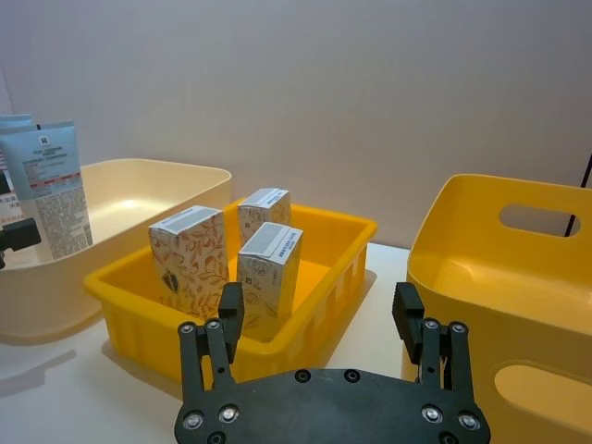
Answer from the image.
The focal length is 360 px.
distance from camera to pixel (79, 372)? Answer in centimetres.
Looks like 29.3 cm.
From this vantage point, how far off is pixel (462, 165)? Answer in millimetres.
447 mm from the camera.
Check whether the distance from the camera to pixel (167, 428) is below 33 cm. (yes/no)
yes
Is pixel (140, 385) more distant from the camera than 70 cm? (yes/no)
no
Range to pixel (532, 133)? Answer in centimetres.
Its depth is about 40.7 cm.
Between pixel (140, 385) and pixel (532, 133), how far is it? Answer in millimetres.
approx 468 mm
